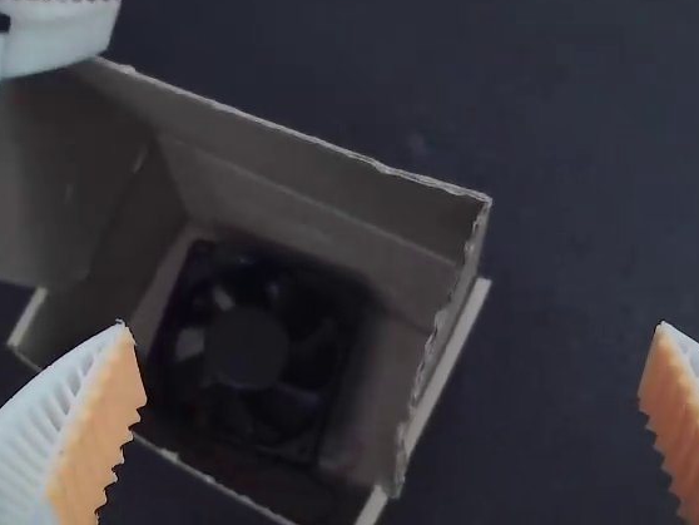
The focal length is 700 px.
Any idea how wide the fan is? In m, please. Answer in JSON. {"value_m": 0.095}
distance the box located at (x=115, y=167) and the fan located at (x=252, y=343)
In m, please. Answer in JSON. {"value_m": 0.109}
